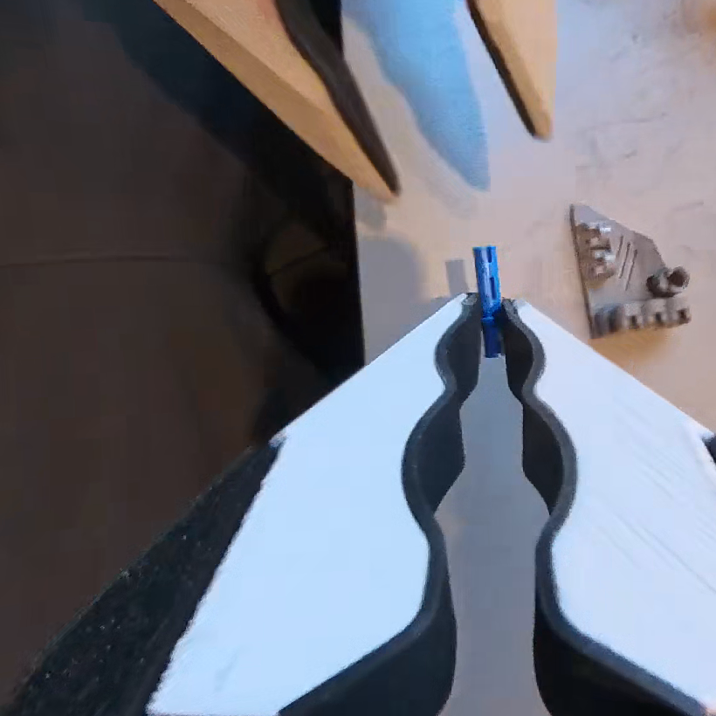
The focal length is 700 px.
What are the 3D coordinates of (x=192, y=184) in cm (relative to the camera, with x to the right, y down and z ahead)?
(-5.9, -6.5, 28.9)

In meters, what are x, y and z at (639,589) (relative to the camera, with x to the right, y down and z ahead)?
(0.030, 0.025, 0.070)

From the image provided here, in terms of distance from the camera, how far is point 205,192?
0.953ft

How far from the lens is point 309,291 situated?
311mm

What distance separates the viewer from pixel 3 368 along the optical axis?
10.61 inches

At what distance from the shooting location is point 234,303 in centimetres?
29.4

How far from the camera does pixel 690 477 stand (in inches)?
3.28

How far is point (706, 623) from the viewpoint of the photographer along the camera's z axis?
65 millimetres

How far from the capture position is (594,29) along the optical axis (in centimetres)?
19.5

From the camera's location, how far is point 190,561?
8.2cm

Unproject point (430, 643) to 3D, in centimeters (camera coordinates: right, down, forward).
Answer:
(0.8, 2.9, 6.9)

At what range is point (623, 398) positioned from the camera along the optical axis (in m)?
0.099
